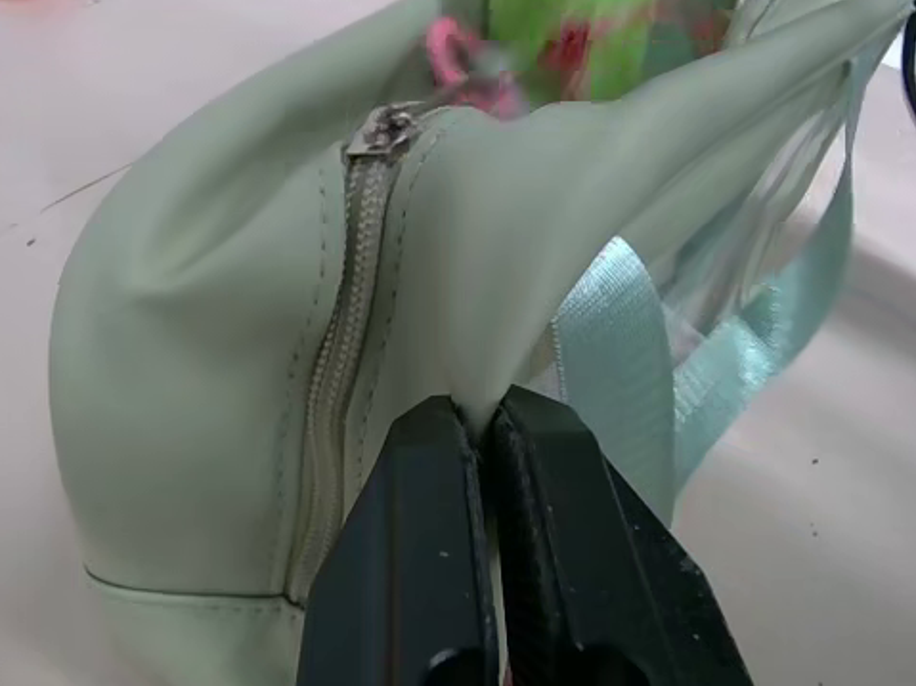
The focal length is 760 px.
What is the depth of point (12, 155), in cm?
32.9
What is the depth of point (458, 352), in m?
0.096
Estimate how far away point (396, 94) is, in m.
0.127
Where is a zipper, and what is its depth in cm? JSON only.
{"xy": [375, 151], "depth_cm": 11.0}
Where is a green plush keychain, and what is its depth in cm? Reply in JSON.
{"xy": [570, 8], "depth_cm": 14.4}
